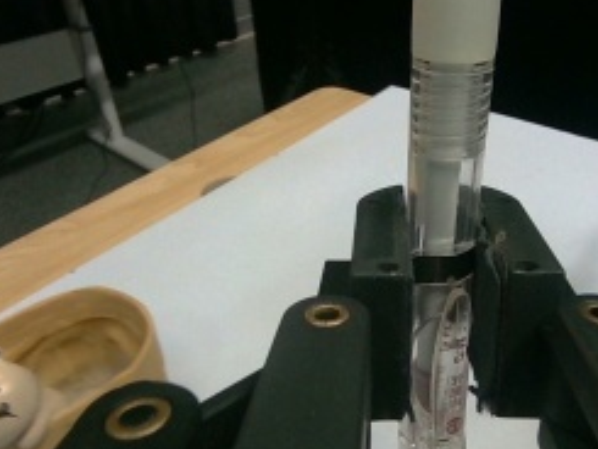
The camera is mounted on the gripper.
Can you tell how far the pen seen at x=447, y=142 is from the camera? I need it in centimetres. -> around 7.6 cm
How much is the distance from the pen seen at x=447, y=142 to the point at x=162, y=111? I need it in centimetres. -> around 213.0 cm
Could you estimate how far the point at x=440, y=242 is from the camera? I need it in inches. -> around 3.3 in
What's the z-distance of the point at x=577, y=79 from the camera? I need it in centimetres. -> around 100.3 cm
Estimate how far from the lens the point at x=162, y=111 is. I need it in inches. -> around 82.6 in
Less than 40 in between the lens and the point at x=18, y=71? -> no
